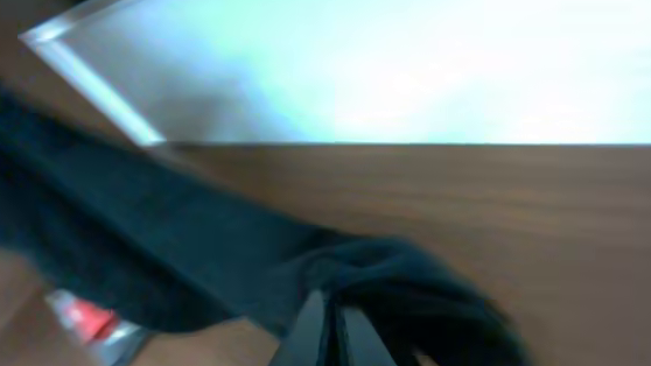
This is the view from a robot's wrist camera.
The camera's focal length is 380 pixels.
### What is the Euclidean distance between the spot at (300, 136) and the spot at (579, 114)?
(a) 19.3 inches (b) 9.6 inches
(a)

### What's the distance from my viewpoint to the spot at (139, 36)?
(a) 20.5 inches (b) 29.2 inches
(b)

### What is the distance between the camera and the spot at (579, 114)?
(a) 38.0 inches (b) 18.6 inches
(b)

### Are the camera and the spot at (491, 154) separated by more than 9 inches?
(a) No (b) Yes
(b)

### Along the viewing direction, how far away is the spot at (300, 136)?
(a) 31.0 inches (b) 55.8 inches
(a)

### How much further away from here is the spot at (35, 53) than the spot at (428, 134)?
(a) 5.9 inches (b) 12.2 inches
(b)

